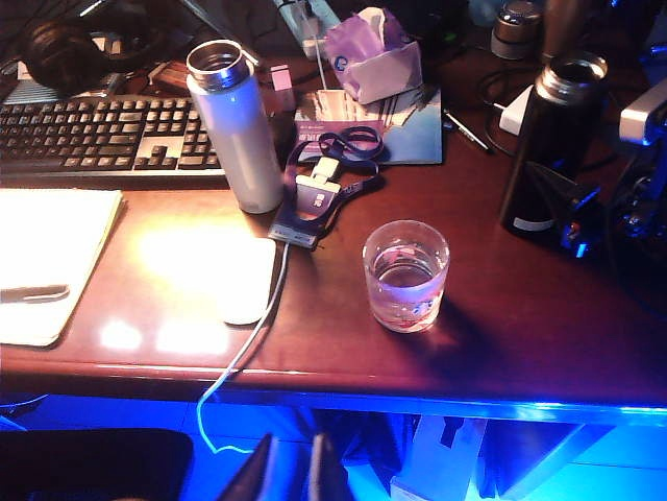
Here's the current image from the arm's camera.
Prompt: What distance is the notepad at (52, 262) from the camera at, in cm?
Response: Roughly 56.7 centimeters from the viewpoint.

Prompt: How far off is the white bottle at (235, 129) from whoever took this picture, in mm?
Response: It's 489 millimeters away.

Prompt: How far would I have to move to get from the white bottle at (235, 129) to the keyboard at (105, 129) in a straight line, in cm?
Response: approx 28.6 centimeters

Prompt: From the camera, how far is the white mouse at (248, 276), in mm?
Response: That's 534 millimeters.

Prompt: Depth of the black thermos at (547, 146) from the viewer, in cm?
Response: 43.2 centimeters from the camera.

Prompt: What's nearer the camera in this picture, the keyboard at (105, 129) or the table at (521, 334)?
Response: The table.

